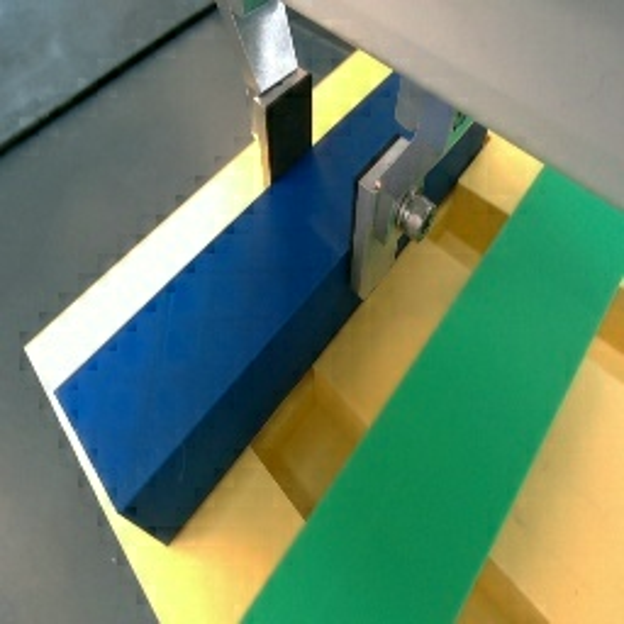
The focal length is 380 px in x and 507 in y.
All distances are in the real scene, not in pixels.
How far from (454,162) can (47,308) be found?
0.250 m

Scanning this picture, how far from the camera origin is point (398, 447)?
0.340 feet

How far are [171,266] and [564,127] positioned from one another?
0.155 meters

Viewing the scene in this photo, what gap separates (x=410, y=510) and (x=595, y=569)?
62 millimetres

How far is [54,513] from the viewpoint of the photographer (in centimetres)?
18.5

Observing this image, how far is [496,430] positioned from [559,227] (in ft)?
0.215

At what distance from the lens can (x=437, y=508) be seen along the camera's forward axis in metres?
0.096

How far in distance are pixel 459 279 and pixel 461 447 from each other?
0.231ft

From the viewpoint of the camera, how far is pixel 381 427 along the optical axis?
0.349 ft

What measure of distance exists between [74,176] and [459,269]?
295 mm

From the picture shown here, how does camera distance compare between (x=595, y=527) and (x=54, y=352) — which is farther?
(x=54, y=352)

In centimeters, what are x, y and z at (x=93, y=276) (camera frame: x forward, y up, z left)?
(25.1, 1.7, 14.0)

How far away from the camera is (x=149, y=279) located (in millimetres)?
173

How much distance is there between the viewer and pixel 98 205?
28.2 centimetres

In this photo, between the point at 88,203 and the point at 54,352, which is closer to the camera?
the point at 54,352

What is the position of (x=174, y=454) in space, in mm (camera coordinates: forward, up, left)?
(110, -31, 38)

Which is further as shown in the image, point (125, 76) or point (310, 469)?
point (125, 76)

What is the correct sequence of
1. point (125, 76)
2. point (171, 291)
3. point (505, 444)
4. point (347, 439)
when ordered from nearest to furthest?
point (505, 444)
point (171, 291)
point (347, 439)
point (125, 76)

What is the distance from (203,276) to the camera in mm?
137

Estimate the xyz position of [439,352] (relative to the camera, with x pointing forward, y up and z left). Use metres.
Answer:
(0.115, -0.009, -0.041)

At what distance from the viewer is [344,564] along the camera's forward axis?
0.093m

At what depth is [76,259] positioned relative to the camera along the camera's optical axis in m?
0.259

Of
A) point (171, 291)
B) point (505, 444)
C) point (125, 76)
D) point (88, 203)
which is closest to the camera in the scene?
point (505, 444)
